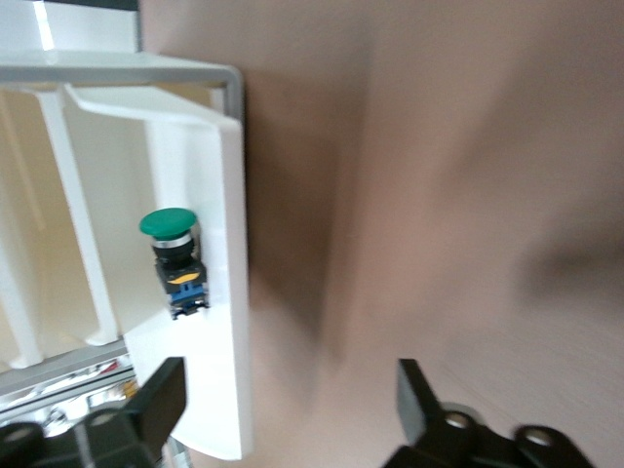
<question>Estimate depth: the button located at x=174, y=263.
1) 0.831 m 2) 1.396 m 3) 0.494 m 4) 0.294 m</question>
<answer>4) 0.294 m</answer>
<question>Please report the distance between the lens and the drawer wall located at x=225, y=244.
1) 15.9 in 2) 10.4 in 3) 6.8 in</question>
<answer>2) 10.4 in</answer>
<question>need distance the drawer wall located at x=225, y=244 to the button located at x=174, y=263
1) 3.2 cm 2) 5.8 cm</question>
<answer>2) 5.8 cm</answer>
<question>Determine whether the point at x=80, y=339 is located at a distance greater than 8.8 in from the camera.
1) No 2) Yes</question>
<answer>2) Yes</answer>
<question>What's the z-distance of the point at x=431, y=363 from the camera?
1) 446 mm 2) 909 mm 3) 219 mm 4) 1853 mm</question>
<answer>3) 219 mm</answer>
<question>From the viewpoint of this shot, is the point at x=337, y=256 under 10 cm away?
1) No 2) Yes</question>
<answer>1) No</answer>
